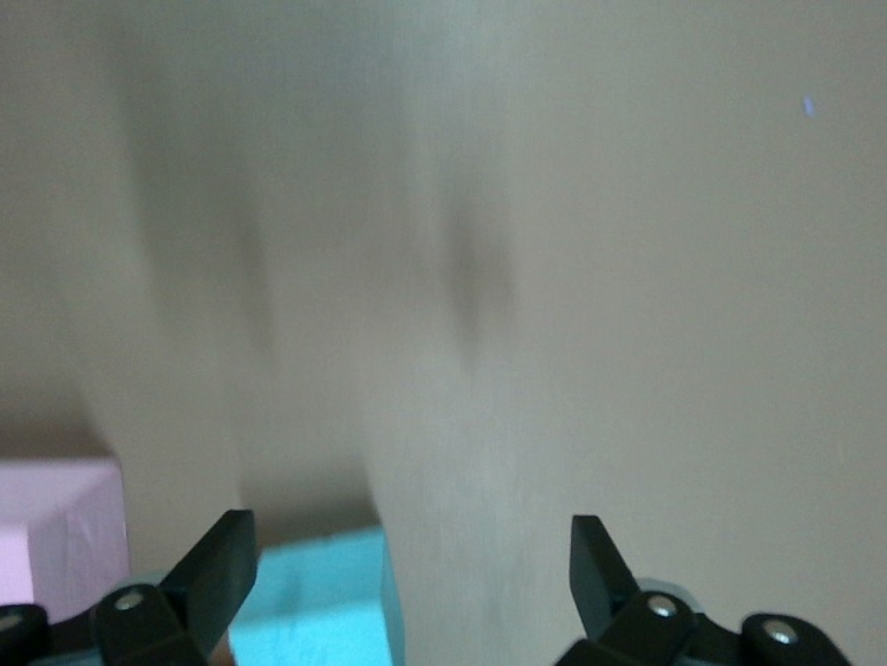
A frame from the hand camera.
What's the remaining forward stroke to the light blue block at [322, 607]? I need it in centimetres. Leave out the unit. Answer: 4.6
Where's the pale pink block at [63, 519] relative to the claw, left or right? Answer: left
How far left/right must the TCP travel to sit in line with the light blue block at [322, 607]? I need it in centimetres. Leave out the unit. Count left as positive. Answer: +4.0
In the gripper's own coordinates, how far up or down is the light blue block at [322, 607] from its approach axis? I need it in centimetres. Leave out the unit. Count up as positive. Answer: -5.0
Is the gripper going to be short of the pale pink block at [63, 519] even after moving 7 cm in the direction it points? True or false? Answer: False.
